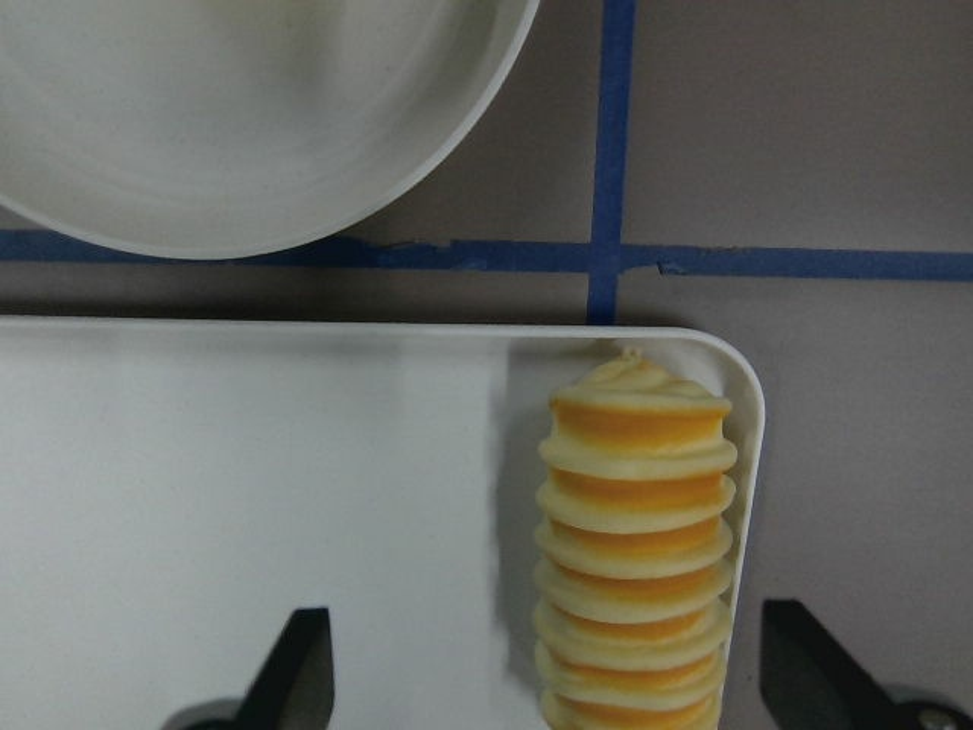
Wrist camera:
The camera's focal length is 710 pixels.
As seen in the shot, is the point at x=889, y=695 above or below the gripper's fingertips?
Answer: below
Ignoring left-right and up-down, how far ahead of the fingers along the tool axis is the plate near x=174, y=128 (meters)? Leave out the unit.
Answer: 0.066
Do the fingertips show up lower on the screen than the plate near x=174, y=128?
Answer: yes
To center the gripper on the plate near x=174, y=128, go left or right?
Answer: left
